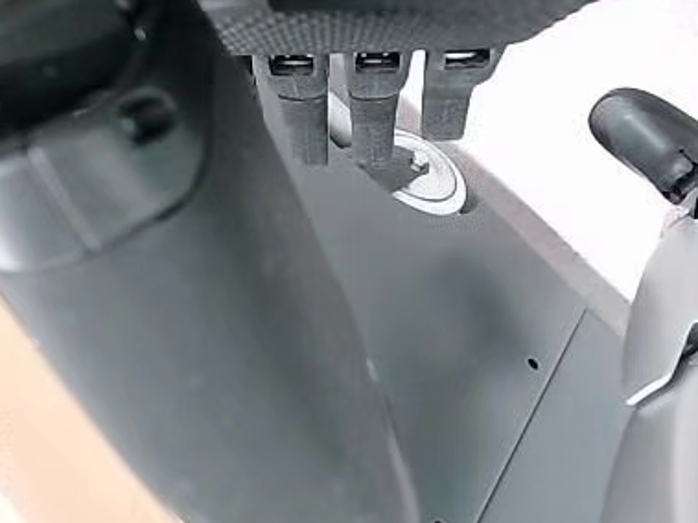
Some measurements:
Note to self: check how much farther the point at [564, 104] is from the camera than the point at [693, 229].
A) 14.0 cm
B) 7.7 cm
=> B
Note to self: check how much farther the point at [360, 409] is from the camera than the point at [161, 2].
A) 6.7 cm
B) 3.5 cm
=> B
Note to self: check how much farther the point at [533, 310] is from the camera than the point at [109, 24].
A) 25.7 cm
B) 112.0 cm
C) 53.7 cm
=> C
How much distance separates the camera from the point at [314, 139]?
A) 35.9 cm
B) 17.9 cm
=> B
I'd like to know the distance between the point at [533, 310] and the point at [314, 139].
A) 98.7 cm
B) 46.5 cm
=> B
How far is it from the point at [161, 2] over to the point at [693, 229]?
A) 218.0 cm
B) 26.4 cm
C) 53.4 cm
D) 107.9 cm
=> C
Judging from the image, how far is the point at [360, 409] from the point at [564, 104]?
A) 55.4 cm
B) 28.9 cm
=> A
